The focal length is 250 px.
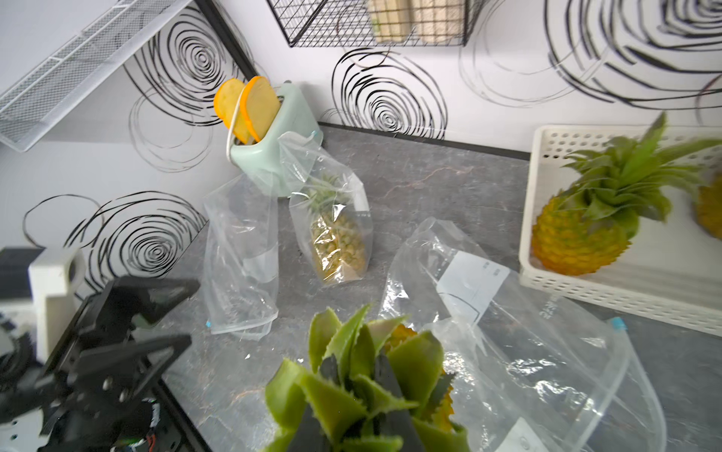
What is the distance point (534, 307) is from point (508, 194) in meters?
0.20

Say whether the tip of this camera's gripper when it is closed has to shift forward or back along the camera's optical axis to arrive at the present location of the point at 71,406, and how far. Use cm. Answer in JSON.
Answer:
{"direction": "forward", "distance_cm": 11.7}

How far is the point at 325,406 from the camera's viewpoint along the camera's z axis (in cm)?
6.7

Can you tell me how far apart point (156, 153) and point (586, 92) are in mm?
912

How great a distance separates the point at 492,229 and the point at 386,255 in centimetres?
20.0

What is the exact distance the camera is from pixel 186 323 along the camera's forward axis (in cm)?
57.8

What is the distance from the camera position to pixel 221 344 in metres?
0.53

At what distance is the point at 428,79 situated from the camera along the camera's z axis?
52.0cm

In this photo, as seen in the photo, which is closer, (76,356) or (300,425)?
(300,425)

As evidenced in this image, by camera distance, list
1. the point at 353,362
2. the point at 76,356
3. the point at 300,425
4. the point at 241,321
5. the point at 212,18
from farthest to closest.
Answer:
the point at 212,18
the point at 241,321
the point at 76,356
the point at 353,362
the point at 300,425

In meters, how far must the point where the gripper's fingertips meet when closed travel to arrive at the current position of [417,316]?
0.33

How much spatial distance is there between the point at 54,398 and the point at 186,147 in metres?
0.63

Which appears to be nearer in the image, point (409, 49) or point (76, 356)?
point (76, 356)

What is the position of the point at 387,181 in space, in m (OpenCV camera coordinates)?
(0.078, -0.093, 0.587)

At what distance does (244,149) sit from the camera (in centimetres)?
54.1

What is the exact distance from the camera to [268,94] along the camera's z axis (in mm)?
541

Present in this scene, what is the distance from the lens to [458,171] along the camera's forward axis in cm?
53.9

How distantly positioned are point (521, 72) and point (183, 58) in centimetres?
76.3

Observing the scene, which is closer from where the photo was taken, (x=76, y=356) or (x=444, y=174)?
(x=76, y=356)

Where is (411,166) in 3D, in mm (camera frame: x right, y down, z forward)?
(135, -126, 585)

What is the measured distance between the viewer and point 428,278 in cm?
40.9

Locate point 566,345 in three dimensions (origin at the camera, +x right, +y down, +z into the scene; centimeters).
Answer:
(29.0, 15.3, 34.3)

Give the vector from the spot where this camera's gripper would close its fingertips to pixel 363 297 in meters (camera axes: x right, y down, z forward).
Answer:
(0.018, 0.076, 0.381)

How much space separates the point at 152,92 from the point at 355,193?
57.0 cm

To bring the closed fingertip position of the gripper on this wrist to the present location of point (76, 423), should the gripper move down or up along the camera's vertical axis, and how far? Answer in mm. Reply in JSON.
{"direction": "down", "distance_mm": 109}

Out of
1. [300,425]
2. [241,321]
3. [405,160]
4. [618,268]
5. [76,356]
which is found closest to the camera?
[300,425]

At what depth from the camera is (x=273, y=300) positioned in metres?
0.54
